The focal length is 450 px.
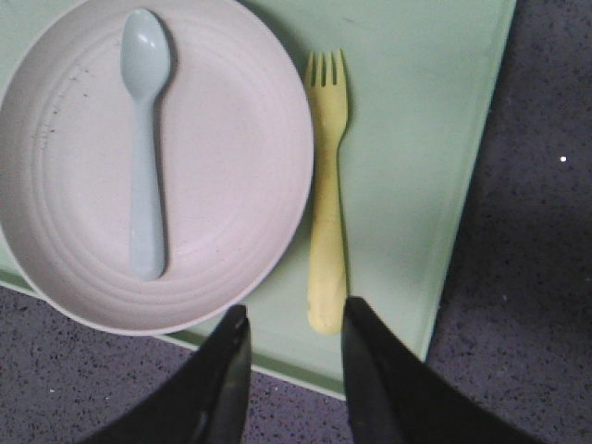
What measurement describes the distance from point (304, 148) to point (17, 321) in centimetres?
21.9

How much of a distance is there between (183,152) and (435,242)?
152 millimetres

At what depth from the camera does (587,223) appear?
230 millimetres

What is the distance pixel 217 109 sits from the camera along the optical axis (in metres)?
0.268

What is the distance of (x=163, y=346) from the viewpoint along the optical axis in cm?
27.3

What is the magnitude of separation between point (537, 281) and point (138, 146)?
23.0 cm

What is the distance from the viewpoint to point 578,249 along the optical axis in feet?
0.756

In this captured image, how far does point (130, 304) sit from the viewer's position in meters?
0.259

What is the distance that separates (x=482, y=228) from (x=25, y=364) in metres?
0.288

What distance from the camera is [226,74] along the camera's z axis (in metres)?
0.267

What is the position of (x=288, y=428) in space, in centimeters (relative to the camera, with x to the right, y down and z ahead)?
(-0.3, 12.1, 25.5)

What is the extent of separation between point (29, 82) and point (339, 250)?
0.694 ft

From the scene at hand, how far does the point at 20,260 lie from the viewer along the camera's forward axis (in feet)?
0.870

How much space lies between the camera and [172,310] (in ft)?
0.824

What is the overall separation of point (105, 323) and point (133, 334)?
20mm

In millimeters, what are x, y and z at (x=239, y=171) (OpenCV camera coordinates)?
(-31, -23, 263)

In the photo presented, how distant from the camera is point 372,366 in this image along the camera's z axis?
0.082m

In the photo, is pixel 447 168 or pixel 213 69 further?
pixel 213 69

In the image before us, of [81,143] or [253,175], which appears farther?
[81,143]

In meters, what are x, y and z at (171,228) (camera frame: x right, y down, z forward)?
(-0.071, 0.010, 0.268)

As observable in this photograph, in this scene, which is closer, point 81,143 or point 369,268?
point 369,268
